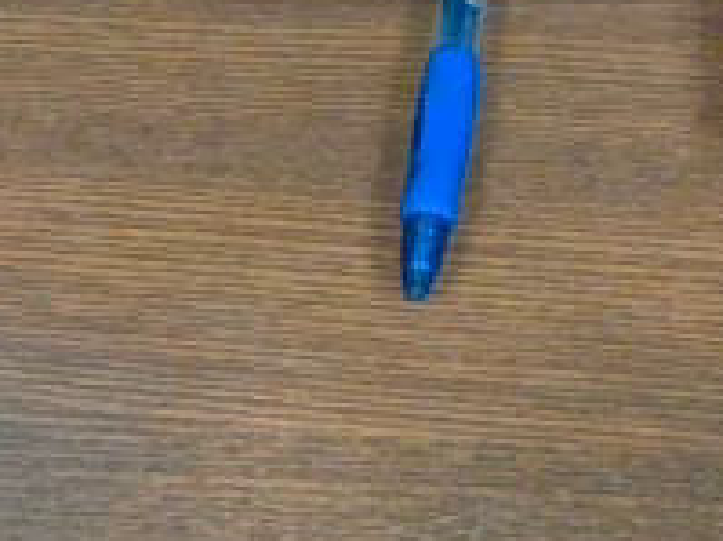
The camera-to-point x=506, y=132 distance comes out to 25.1cm.
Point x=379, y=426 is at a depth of 21.7cm.
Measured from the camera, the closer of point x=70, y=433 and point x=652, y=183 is point x=70, y=433.
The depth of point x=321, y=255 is 23.5cm.
